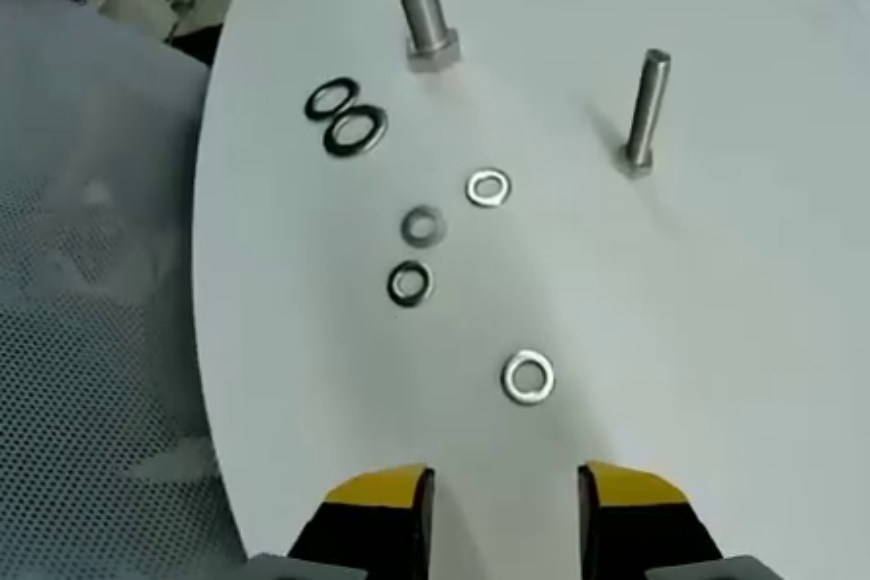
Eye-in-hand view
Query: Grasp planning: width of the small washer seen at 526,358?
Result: 0.018 m.
